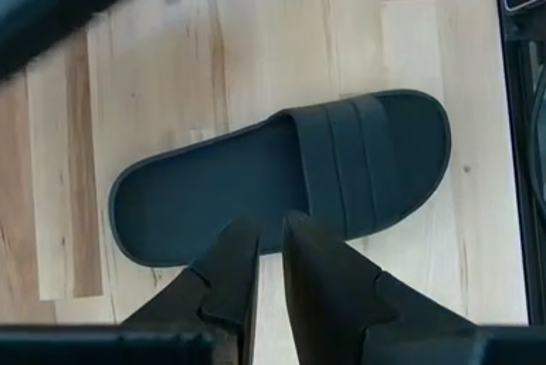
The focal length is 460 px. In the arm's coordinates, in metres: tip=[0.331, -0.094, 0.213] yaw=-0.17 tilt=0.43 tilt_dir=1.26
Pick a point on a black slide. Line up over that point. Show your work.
Black slide: at (341, 159)
Where the gripper would land: (231, 205)
Gap right in the image ≈ 0.066 m
Gap up in the image ≈ 0.029 m
Image right, in the arm's axes = (cos(yaw), sin(yaw)) = (cos(-0.17), sin(-0.17)) = (0.986, -0.169)
Image up, in the arm's axes = (-sin(yaw), cos(yaw)) = (0.169, 0.986)
Move = gap right × image right + gap up × image up = 0.066 × (0.986, -0.169) + 0.029 × (0.169, 0.986) = (0.070, 0.017) m
New position = tip + move = (0.331, -0.094) + (0.070, 0.017) = (0.401, -0.077) m
Length of the move = √(0.070² + 0.017²) = 0.072 m
Already lined up (within 0.02 m)? 0.072 ≥ 0.02, so no
